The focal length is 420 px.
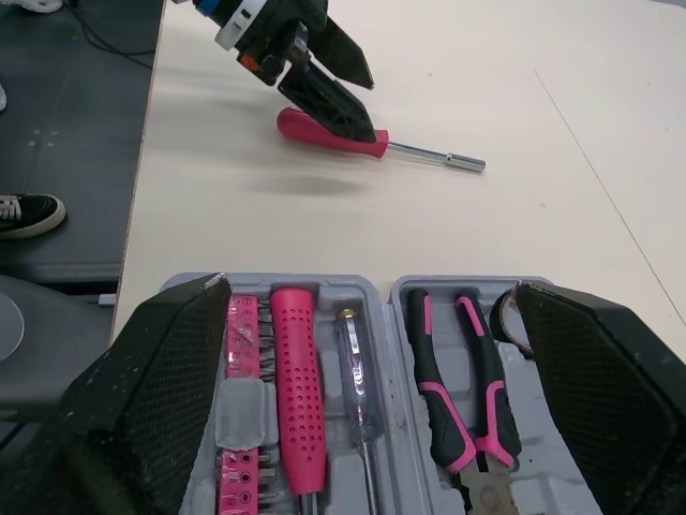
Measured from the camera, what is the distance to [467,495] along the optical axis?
0.664 ft

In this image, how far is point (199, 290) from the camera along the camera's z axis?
85mm

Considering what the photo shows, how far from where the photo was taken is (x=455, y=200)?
1.084ft

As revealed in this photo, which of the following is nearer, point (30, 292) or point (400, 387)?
point (400, 387)

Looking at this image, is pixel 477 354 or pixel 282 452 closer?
pixel 282 452

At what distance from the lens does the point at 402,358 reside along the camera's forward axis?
0.230 metres

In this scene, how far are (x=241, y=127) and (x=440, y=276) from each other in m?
0.197

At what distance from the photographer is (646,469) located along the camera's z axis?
6.0cm

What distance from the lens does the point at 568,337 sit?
78 millimetres

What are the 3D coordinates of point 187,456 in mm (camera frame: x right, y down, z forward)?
(-28, 35, 74)

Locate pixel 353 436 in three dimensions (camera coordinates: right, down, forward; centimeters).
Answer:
(0.5, 8.8, 21.0)

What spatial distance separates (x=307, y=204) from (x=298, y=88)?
0.255ft

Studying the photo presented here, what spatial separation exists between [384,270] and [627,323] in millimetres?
213

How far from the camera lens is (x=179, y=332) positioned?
0.072 meters

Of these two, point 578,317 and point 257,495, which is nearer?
point 578,317

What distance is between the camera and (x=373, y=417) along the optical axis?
21.4 cm

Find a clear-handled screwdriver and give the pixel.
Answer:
(354, 376)

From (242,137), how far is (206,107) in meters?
0.045
